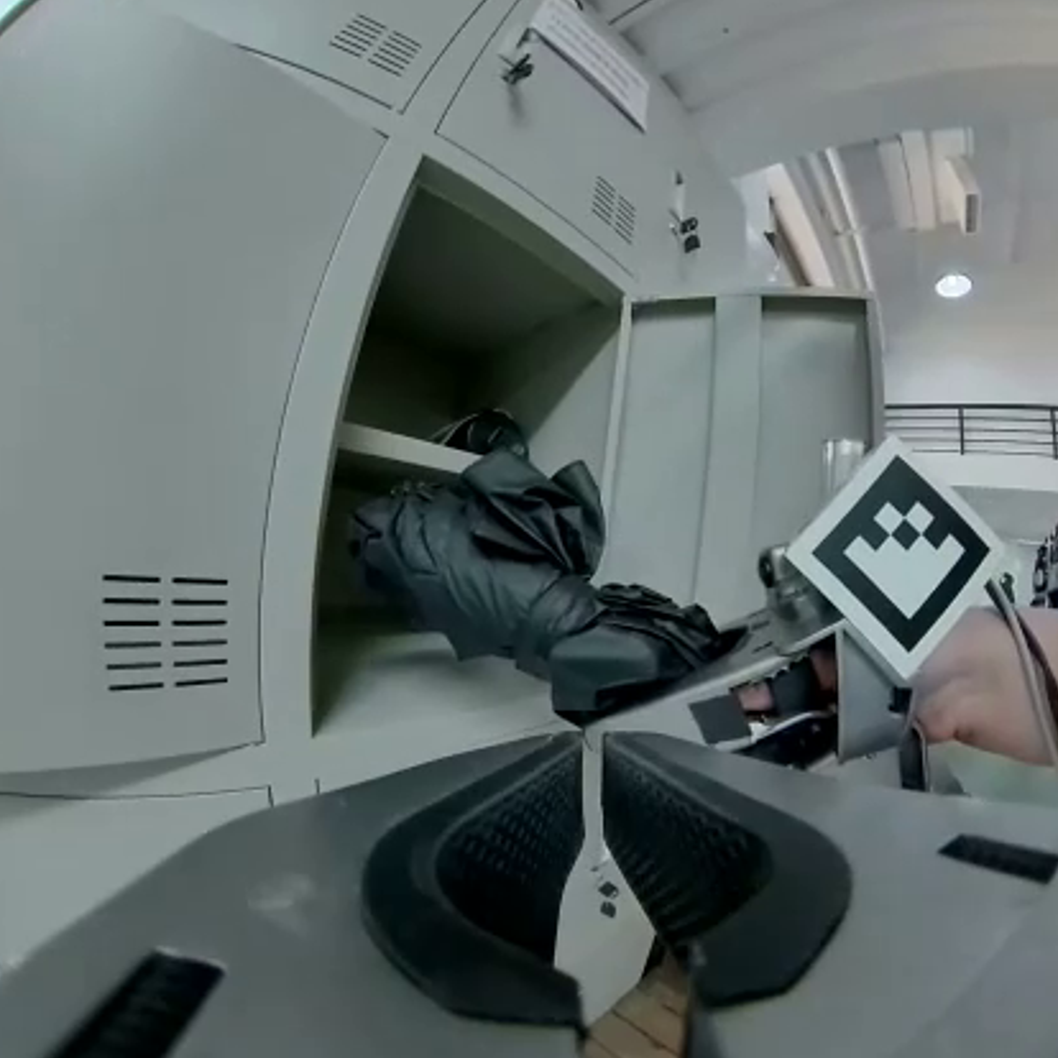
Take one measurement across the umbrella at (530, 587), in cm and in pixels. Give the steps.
Physical span ≈ 12.2 cm
Edges: (455, 652), (605, 524)
Span in pixels = √((605 − 455)² + (652 − 524)²) = 197 px
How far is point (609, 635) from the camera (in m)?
0.17
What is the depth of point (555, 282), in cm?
35.7
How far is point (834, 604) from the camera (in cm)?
11.9
